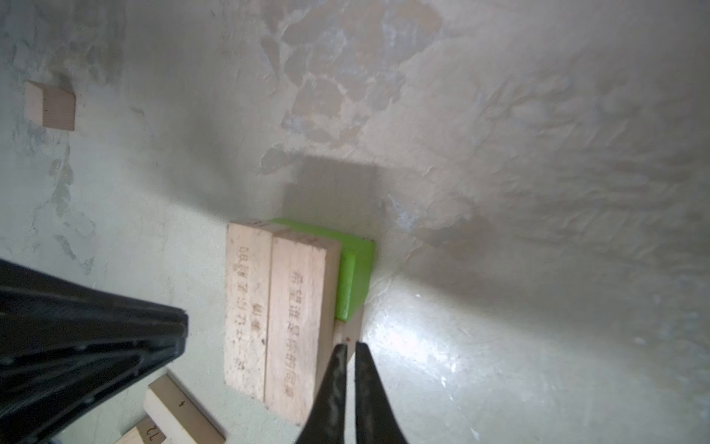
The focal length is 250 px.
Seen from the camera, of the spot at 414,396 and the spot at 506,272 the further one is the spot at 414,396.
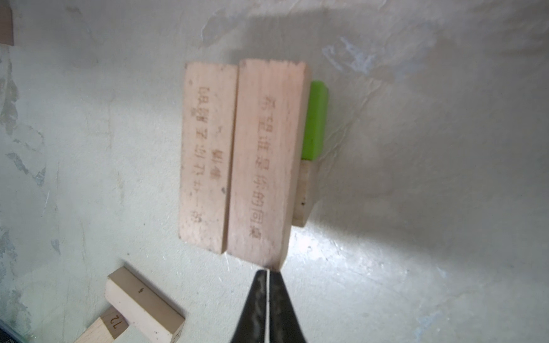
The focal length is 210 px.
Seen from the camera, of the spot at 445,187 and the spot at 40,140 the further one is the spot at 40,140.
